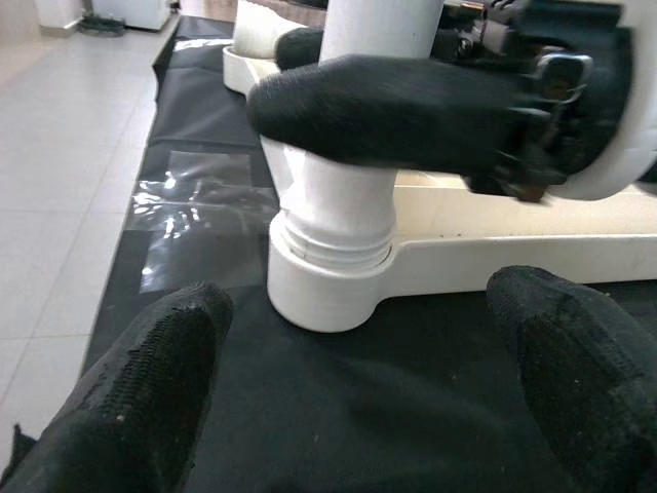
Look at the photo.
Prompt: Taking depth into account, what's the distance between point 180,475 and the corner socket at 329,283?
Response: 10.0 cm

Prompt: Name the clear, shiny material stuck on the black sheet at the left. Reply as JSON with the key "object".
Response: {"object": "clear tape"}

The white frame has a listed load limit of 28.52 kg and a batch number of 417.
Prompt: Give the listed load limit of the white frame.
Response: 28.52 kg

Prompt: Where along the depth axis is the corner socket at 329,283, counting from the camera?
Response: 16.1 cm

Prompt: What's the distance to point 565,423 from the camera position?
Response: 6.9 cm

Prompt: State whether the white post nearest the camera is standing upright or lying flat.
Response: The white post is standing upright.

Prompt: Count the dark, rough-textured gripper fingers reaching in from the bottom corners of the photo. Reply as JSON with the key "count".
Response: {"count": 2}

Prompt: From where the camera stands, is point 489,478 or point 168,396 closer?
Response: point 168,396

